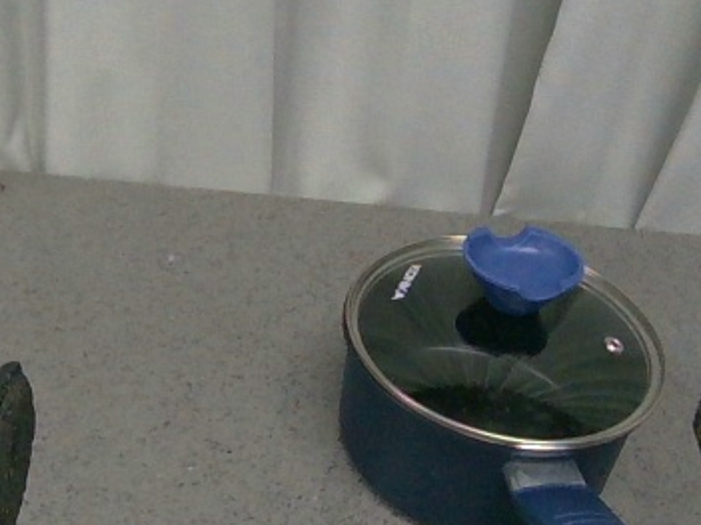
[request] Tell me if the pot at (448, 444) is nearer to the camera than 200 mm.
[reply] No
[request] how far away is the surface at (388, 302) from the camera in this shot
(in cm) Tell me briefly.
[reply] The distance between the lens and the surface at (388, 302) is 44.8 cm.
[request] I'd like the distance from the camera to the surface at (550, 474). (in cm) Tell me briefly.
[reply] From the viewpoint of this photo, the surface at (550, 474) is 37.6 cm away.
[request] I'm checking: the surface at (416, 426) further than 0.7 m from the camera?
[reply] No
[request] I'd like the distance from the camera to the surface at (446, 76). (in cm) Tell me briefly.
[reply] The surface at (446, 76) has a depth from the camera of 63.6 cm.
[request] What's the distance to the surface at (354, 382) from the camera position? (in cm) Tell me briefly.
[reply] From the viewpoint of this photo, the surface at (354, 382) is 42.8 cm away.
